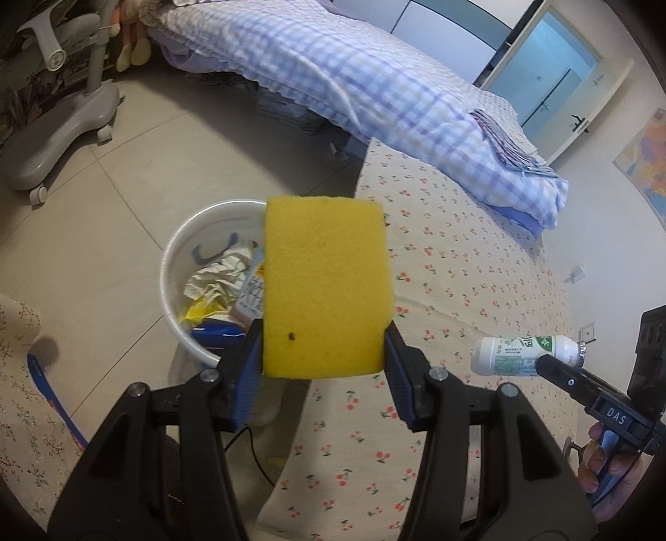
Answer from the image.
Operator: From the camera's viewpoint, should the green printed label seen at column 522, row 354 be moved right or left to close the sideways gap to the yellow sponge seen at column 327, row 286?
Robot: Left
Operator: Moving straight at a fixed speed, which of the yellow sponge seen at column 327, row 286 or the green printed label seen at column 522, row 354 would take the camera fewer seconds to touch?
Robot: The yellow sponge
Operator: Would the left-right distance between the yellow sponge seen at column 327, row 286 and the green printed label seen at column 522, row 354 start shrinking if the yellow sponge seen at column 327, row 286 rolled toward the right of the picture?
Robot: Yes
